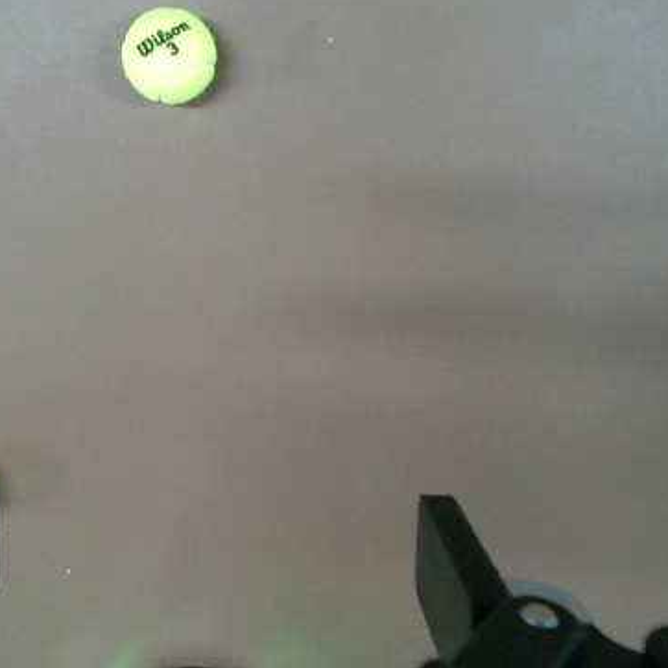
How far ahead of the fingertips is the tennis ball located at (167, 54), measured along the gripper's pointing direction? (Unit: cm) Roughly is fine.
approx. 36 cm

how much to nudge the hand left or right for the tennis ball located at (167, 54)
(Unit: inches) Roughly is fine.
left: 2 in

